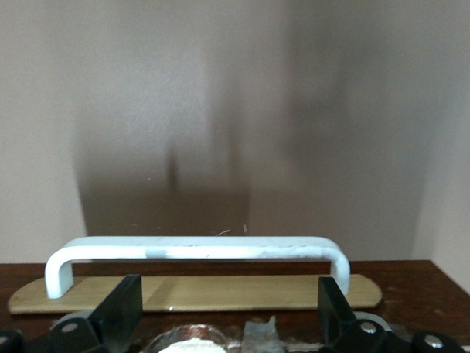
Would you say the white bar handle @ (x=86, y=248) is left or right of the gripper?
left
